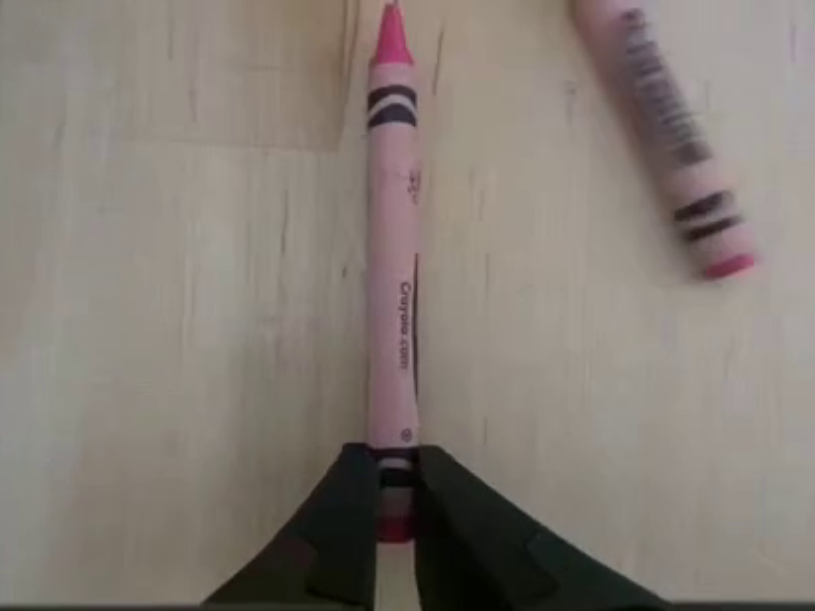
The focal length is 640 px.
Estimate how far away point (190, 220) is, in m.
0.109
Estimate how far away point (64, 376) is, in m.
0.107
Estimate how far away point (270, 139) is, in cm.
11.0
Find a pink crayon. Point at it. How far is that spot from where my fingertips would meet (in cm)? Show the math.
Where the fingertips would meet: at (399, 469), depth ~ 10.9 cm
Pink crayon: at (709, 224), depth ~ 11.1 cm
Ahead = object depth - fingertip depth = 11.1 - 10.9 = 0.2 cm
Right of the fingertips ~ 5.5 cm
Down from the fingertips ~ -4.2 cm
Total distance = sqrt(ahead**2 + right**2 + down**2) = sqrt(0.2**2 + 5.5**2 + (-4.2)**2) = 6.9 cm
